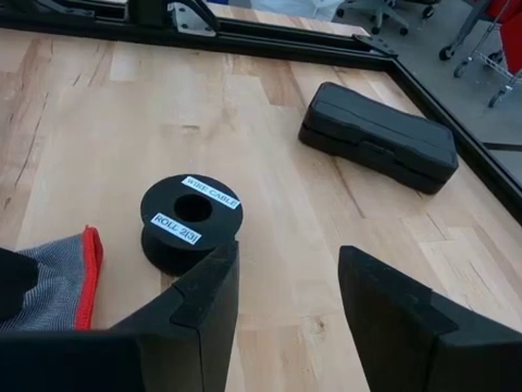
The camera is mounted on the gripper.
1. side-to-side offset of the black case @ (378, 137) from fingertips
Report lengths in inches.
Right: 4.2 in
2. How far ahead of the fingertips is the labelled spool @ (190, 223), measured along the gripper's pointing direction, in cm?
About 11.2 cm
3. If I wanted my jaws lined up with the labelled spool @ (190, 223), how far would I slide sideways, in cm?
Left: 5.4 cm
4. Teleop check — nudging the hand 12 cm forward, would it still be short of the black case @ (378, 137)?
Yes
